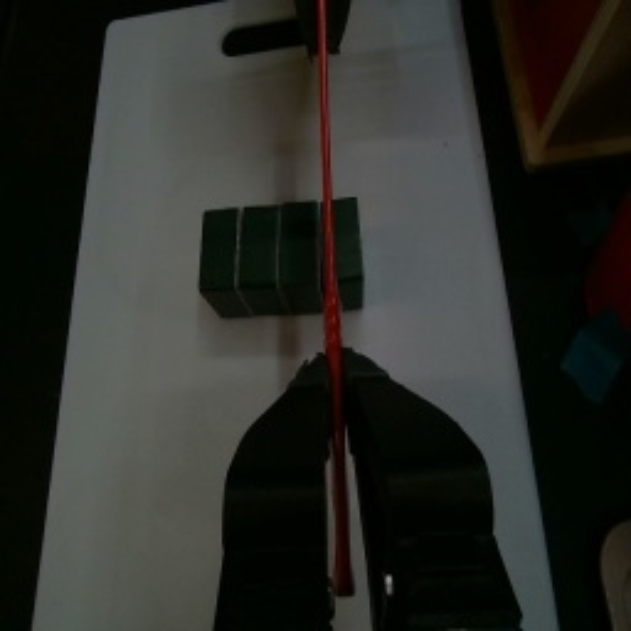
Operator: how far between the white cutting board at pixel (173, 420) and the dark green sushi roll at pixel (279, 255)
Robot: I get 9.8 centimetres.
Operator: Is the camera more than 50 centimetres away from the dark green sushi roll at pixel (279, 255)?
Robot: no
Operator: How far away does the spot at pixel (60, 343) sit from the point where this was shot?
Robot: I'd say 24.4 centimetres.
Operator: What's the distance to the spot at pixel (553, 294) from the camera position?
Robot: The spot at pixel (553, 294) sits about 22.1 centimetres away.
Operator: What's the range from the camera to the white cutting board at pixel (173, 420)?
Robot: Roughly 22.5 centimetres from the viewpoint.
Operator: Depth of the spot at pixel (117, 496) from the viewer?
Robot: Around 21.8 centimetres.
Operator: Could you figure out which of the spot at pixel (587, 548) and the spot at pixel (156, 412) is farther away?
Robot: The spot at pixel (156, 412) is further away.
